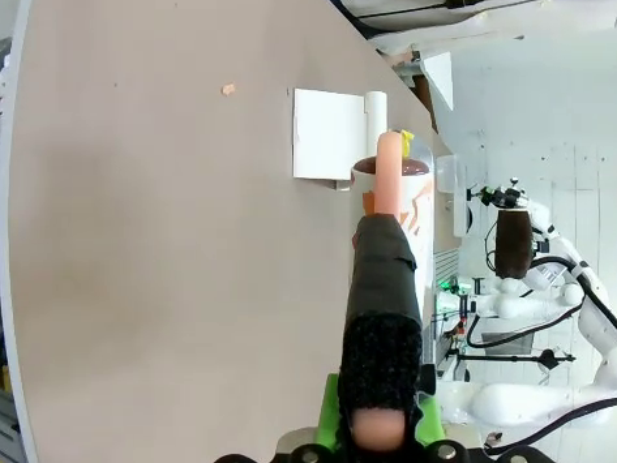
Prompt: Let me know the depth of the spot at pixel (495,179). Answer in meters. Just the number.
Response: 3.713

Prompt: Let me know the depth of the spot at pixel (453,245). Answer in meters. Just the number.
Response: 2.750

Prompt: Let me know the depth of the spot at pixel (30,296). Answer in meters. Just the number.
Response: 0.234

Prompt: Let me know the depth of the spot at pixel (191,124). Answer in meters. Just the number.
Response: 0.364

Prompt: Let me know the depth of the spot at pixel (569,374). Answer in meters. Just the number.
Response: 3.201

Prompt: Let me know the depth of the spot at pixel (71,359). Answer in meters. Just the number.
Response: 0.256

